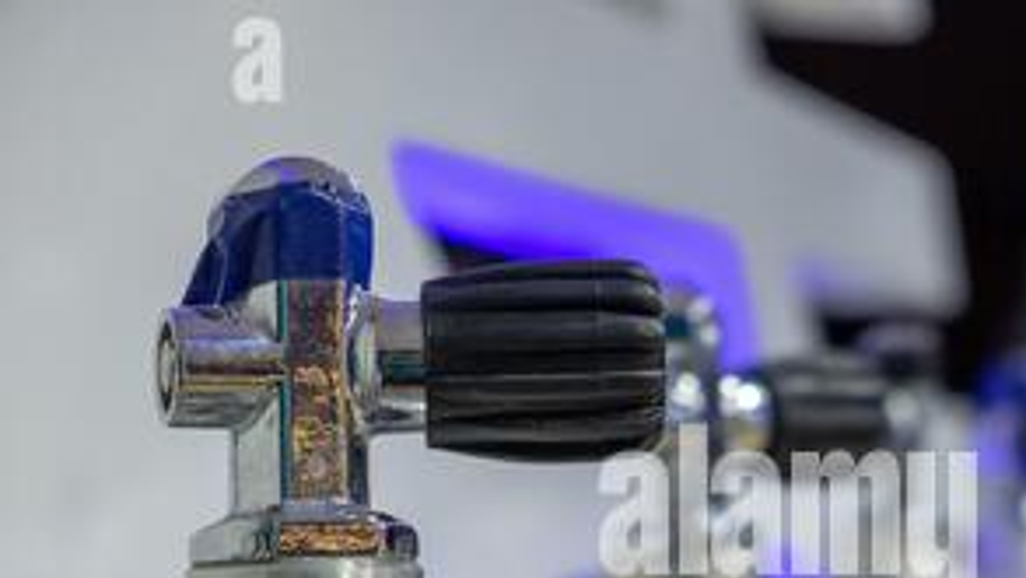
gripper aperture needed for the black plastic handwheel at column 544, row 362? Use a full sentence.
For the black plastic handwheel at column 544, row 362, the width is 0.05m.
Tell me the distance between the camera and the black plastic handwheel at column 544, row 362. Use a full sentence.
The black plastic handwheel at column 544, row 362 sits 1.23m from the camera.
